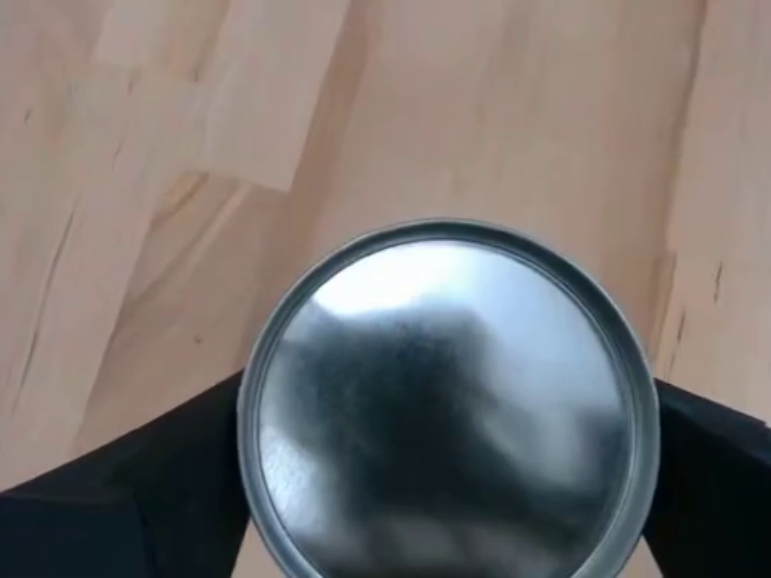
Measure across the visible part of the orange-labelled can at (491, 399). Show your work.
Actual size ≈ 6.5 cm
Edge pixels: (238, 399), (657, 399)
Apparent size = 657 - 238 = 419 px
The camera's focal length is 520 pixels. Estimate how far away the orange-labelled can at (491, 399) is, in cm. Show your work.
Depth = focal length × actual size / apparent size = 520 × 6.5 / 419 = 8.1 cm
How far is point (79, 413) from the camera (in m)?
0.18
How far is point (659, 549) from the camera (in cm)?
8.6
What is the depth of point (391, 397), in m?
0.08
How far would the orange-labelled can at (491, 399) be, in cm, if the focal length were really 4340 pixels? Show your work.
Depth = focal length × actual size / apparent size = 4340 × 6.5 / 419 = 67.3 cm
